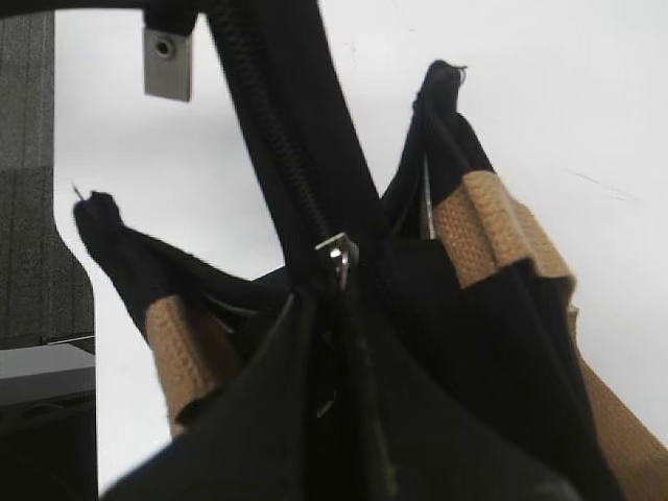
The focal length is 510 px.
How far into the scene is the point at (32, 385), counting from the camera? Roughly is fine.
Approximately 70 centimetres.

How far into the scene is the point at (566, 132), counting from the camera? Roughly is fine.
It's roughly 35 centimetres from the lens.

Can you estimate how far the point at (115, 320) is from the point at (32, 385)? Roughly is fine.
Approximately 50 centimetres.

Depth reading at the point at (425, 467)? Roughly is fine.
I'd estimate 6 centimetres.

